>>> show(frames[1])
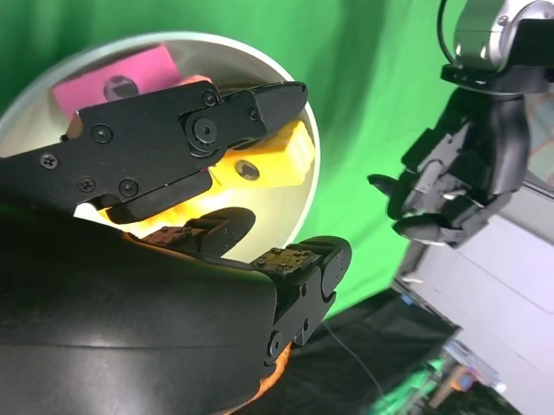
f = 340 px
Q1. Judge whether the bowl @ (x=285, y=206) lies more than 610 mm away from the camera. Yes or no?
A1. no

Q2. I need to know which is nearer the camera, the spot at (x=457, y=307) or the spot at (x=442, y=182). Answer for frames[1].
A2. spot at (x=442, y=182)

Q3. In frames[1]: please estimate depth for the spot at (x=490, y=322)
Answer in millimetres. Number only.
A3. 2089

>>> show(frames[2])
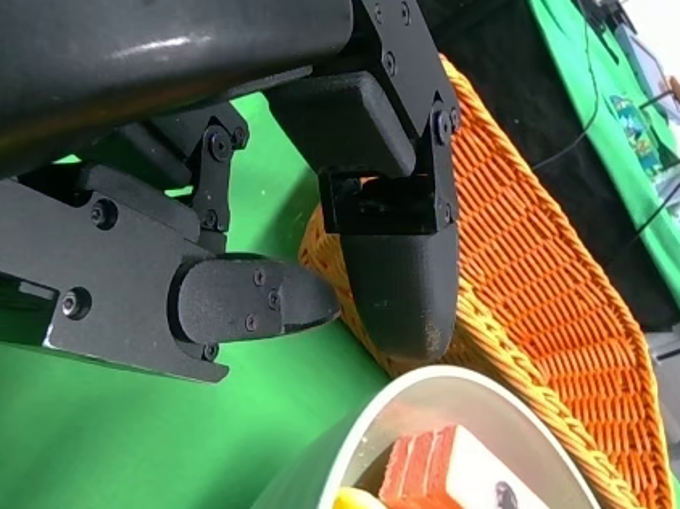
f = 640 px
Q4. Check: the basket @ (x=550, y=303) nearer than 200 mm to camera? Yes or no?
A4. no

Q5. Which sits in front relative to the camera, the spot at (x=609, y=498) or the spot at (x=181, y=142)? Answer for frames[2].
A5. spot at (x=181, y=142)

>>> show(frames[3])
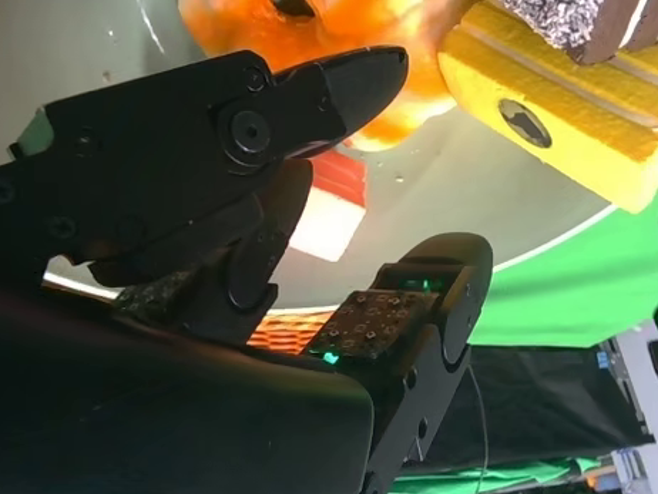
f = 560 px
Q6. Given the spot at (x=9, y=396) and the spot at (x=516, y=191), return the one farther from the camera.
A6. spot at (x=516, y=191)

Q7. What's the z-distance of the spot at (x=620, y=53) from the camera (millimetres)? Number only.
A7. 124

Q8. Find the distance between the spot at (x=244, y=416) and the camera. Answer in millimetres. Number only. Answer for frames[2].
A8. 275

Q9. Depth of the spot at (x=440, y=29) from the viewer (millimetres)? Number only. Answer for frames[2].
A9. 769

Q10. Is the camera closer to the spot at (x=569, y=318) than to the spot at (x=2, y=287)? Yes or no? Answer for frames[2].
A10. no

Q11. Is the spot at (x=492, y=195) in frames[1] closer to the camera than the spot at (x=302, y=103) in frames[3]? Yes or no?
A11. no

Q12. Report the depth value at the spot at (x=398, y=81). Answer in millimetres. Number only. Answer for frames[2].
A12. 111

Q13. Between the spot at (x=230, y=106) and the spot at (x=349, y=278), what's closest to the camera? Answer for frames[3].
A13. spot at (x=230, y=106)

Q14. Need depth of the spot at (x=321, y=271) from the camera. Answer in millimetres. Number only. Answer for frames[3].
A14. 216

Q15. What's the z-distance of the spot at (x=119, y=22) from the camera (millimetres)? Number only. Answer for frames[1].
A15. 207

